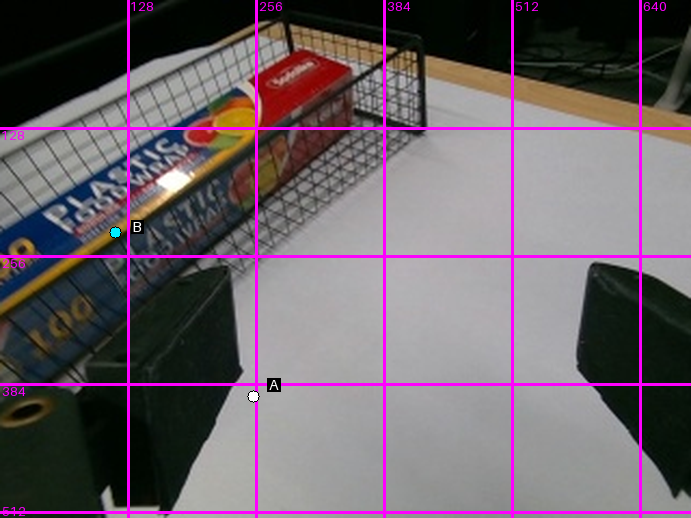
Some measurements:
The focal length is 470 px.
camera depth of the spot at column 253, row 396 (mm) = 243
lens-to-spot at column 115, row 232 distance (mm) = 251
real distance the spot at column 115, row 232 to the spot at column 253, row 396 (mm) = 112
